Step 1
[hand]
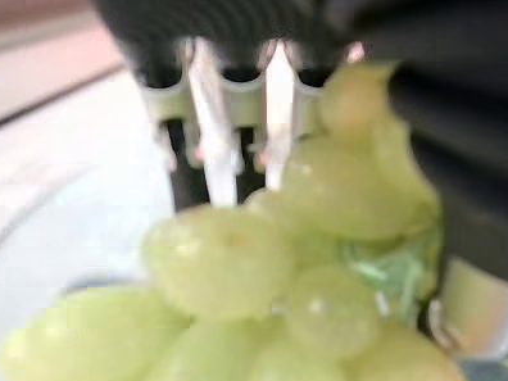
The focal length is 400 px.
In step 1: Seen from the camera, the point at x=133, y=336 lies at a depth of 8.4 cm.
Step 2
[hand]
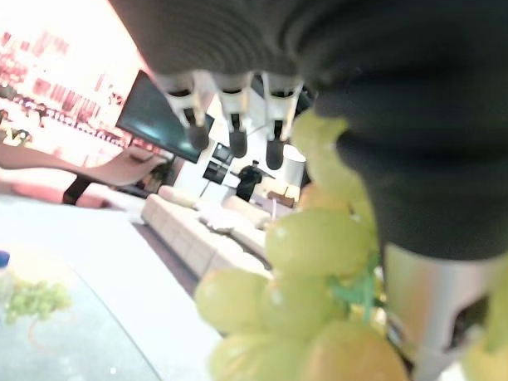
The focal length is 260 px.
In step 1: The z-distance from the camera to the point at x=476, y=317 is 6.9 cm.
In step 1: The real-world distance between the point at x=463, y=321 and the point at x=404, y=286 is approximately 1.5 cm.
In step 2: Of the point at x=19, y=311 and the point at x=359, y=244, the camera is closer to the point at x=359, y=244.
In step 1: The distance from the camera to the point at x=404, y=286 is 8.4 cm.
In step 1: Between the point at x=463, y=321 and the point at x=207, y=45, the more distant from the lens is the point at x=207, y=45.
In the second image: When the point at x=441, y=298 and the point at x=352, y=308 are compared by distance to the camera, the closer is the point at x=441, y=298.
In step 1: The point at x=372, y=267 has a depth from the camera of 8.6 cm.
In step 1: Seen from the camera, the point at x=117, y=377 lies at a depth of 8.4 cm.
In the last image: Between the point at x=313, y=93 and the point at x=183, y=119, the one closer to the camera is the point at x=313, y=93.
